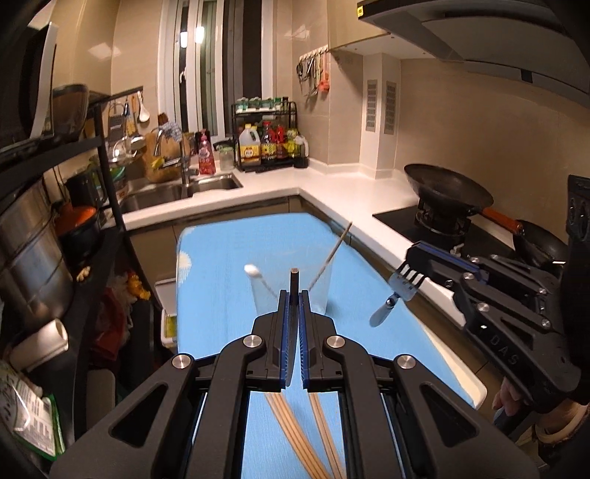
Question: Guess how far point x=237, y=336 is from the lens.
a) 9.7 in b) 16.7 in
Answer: b

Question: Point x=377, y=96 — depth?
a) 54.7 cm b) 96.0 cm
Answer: b

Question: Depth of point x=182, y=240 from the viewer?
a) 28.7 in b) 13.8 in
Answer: a

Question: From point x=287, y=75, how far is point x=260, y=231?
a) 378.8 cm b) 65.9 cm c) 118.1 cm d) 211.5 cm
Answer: c

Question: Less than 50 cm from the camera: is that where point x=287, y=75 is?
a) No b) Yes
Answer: a

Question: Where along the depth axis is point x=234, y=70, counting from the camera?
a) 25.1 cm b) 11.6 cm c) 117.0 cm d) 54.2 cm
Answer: c

